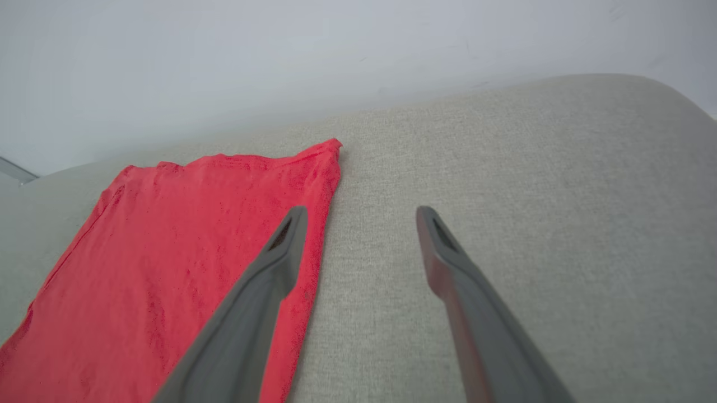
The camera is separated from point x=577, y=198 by 0.212 metres.
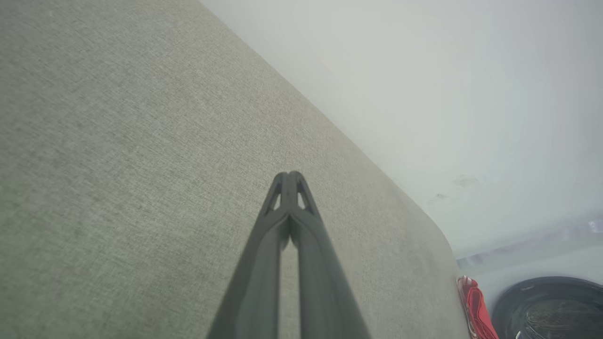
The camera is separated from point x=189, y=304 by 0.149 metres.
